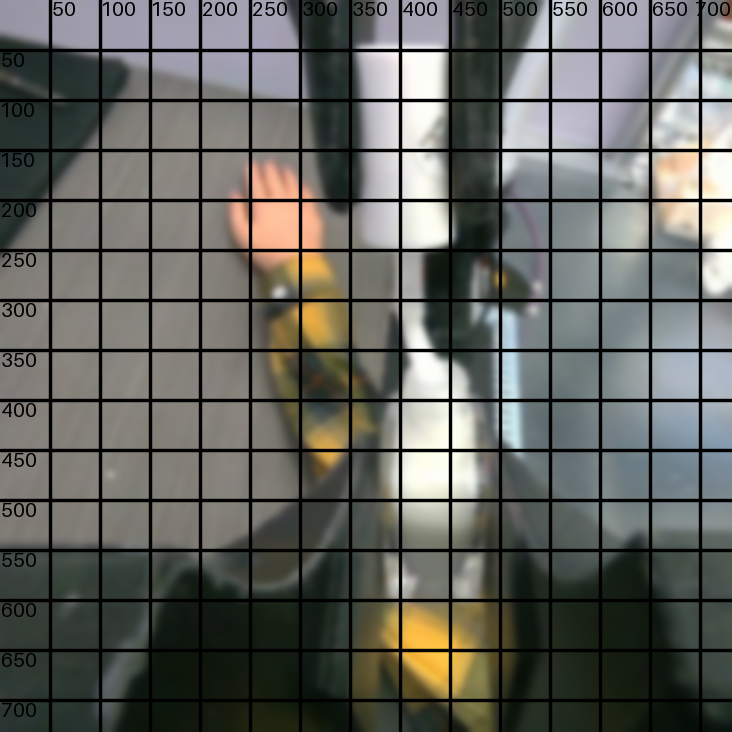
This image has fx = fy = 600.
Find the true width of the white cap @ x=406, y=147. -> 0.014 meters
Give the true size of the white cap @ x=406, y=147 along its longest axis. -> 0.030 meters
